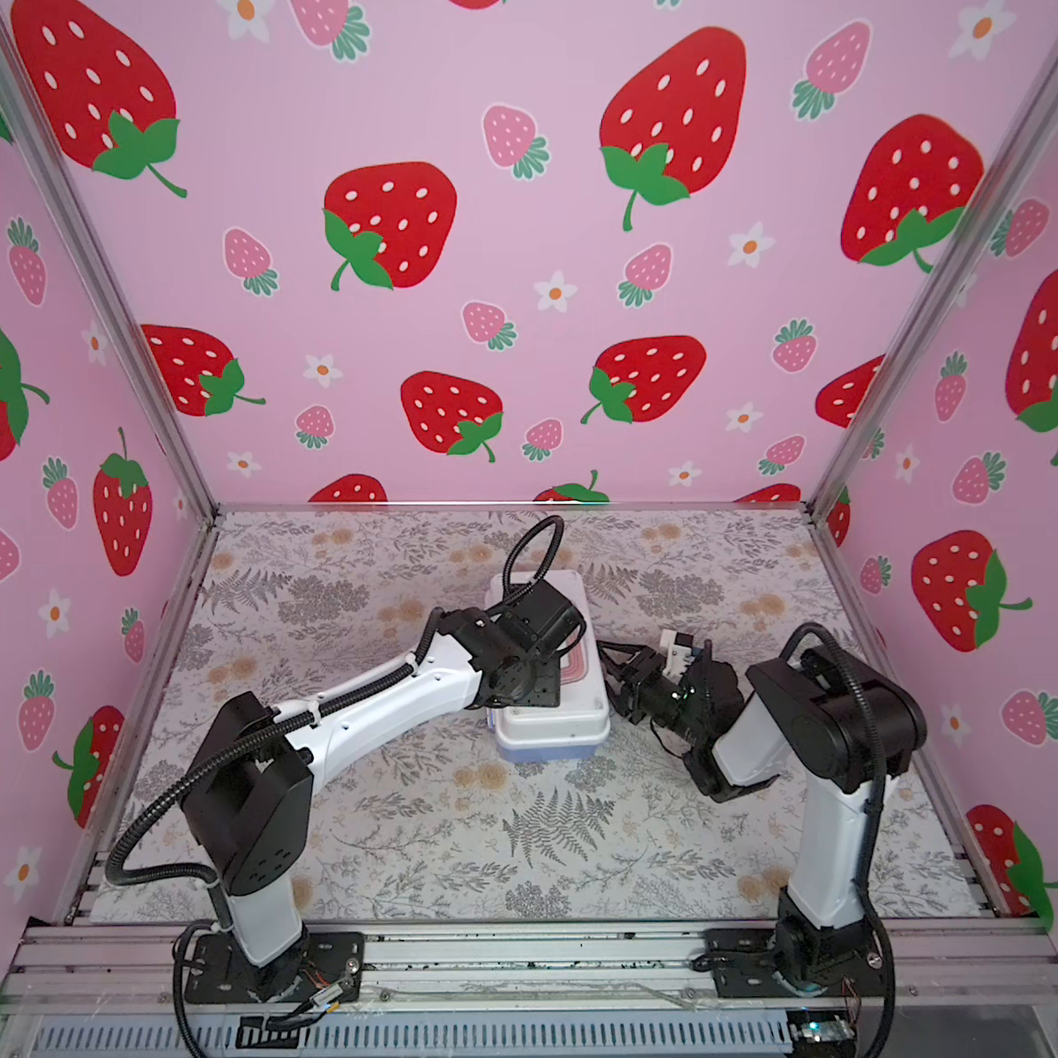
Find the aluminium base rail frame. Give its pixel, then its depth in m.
(631, 958), 0.772 m
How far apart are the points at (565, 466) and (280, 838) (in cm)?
89.2
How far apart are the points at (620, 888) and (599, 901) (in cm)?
3.3
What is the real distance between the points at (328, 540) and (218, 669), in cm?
30.3
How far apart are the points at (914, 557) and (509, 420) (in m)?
0.688
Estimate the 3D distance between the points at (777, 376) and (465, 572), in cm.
61.7
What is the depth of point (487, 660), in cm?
57.8
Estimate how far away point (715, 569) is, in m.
1.152
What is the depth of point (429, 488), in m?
1.248
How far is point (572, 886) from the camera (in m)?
0.816
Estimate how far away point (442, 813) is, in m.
0.877
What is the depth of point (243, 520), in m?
1.229
